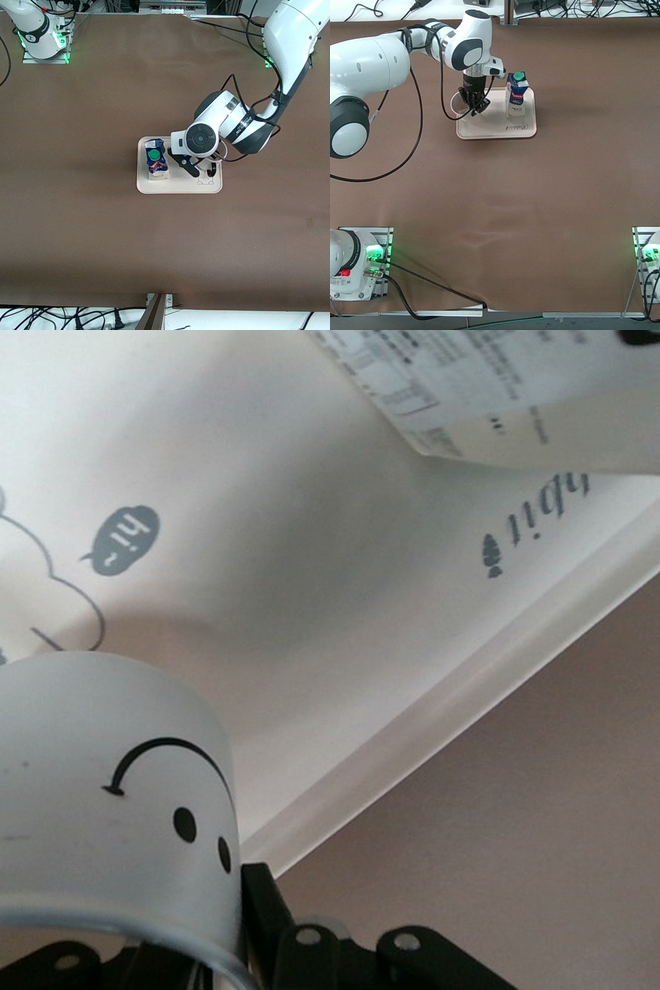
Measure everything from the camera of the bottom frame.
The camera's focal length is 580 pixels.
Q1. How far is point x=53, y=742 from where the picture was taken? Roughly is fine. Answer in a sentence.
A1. The distance between the lens and point x=53, y=742 is 12 cm.

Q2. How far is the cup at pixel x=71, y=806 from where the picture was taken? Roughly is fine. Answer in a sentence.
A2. The distance between the lens and the cup at pixel x=71, y=806 is 11 cm.

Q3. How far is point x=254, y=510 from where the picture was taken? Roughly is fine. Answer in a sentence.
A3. The distance between the lens and point x=254, y=510 is 19 cm.

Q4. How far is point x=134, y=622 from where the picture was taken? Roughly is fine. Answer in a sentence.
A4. The distance between the lens and point x=134, y=622 is 20 cm.

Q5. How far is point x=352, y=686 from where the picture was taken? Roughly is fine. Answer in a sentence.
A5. The distance between the lens and point x=352, y=686 is 23 cm.

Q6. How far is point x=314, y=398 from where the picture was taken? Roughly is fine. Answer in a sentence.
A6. The distance between the lens and point x=314, y=398 is 18 cm.

